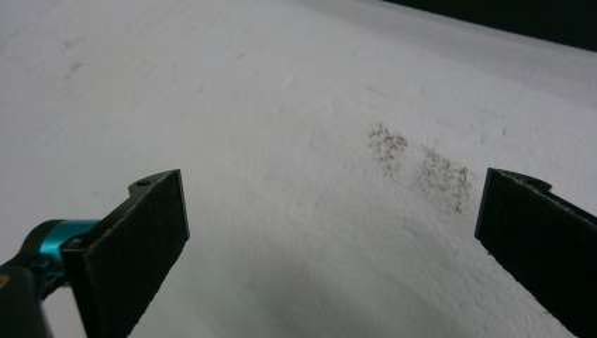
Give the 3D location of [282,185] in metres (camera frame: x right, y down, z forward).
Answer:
(-0.007, 0.008, 0.143)

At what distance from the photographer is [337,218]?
0.131m

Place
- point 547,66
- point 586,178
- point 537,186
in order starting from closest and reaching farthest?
point 537,186, point 586,178, point 547,66

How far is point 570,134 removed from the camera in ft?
0.422

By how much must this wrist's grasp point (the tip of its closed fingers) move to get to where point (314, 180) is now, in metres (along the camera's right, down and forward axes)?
(-0.001, -0.001, 0.029)

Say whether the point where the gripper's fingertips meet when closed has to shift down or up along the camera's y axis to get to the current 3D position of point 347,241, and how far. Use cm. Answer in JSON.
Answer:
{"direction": "down", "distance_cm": 2.3}

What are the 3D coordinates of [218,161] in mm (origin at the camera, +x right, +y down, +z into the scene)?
(-40, -4, 156)

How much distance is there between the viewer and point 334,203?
13.4 cm

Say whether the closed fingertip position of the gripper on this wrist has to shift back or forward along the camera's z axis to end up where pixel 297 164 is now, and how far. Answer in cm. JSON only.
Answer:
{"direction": "forward", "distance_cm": 3.5}

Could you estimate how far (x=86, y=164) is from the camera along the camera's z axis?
6.71 inches

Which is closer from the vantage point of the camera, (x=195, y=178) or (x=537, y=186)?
(x=537, y=186)

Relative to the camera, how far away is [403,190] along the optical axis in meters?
0.131

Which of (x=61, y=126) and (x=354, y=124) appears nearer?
(x=354, y=124)

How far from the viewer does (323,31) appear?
18.7 cm

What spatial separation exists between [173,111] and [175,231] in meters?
0.107

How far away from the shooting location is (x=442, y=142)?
0.452 ft

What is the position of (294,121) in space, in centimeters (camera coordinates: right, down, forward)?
(-0.2, -2.4, 15.9)

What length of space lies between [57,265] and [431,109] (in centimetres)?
15.0

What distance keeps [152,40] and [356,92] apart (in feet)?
0.502

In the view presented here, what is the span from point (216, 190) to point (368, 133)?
78mm

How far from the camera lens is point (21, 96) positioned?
0.694ft

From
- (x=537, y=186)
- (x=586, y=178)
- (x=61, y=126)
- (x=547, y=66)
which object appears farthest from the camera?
(x=61, y=126)

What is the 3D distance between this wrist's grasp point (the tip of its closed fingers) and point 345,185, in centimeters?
2.8

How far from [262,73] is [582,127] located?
0.155 metres

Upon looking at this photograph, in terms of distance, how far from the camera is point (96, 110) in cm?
19.0

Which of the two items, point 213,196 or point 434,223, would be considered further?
point 213,196

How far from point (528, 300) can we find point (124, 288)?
12.5 centimetres
